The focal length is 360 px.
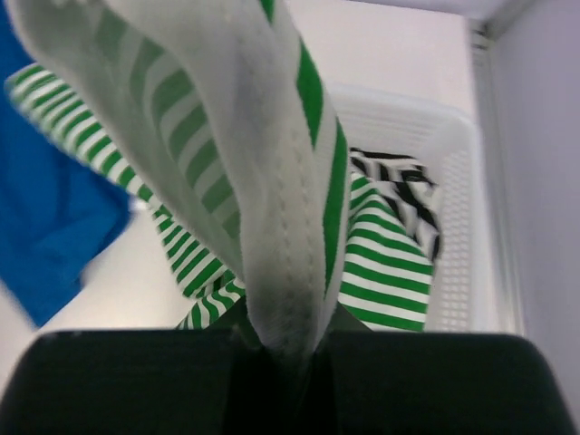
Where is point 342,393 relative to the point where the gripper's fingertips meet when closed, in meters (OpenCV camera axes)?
(0.006, -0.003, -0.115)

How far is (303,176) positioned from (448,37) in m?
0.678

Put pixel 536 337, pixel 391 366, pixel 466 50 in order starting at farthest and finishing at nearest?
pixel 466 50, pixel 536 337, pixel 391 366

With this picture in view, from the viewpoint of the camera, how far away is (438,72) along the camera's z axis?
594 millimetres

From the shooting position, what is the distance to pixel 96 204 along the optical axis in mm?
443

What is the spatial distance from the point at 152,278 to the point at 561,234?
22.76 inches

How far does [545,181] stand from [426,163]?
19.2cm

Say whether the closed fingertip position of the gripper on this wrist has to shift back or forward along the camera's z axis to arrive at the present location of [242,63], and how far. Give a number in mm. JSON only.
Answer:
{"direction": "back", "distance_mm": 82}

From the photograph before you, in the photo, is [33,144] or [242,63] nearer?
[242,63]

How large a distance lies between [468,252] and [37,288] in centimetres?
53.4

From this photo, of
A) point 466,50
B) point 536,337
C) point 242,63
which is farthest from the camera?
point 466,50

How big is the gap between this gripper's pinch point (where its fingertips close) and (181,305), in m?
0.357

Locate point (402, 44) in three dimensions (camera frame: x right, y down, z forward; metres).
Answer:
(0.184, -0.298, 0.594)

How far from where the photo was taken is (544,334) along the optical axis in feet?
1.739

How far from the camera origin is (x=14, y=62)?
390mm

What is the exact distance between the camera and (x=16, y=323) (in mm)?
429

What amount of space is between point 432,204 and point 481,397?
0.479 m

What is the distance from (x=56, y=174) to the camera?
44.3cm

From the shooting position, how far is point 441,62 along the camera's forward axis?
59.9 centimetres

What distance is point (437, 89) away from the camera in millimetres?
587

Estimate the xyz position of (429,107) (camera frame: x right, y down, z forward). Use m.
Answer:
(0.175, -0.148, 0.457)

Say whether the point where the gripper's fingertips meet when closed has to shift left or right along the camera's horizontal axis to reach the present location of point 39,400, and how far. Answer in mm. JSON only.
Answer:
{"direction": "left", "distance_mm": 20}

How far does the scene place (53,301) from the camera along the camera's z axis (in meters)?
0.431

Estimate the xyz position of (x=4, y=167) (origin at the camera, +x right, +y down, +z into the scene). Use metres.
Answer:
(-0.345, -0.065, 0.418)

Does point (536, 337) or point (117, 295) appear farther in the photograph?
point (536, 337)

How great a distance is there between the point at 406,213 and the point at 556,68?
349 millimetres

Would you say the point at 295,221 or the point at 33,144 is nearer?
the point at 295,221
